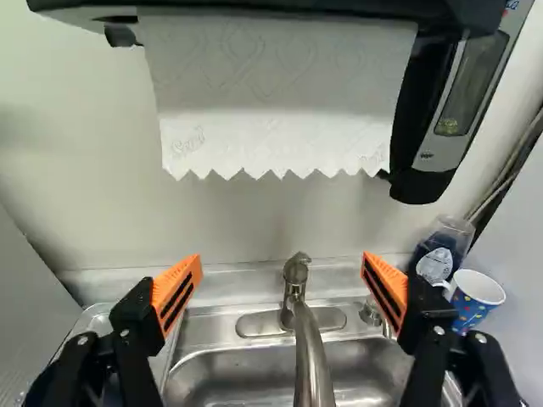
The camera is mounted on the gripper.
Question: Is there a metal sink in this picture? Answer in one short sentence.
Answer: Yes, there is a metal sink at the bottom of the picture.

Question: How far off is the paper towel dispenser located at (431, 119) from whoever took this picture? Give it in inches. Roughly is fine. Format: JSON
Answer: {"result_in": 11}

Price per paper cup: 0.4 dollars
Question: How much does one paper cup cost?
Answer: 0.4 dollars

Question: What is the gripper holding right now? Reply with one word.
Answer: Nothing

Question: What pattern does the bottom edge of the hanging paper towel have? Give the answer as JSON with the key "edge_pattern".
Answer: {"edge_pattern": "zigzag"}

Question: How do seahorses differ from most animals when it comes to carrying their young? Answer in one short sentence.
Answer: In seahorses, the male carries the developing young in a pouch.

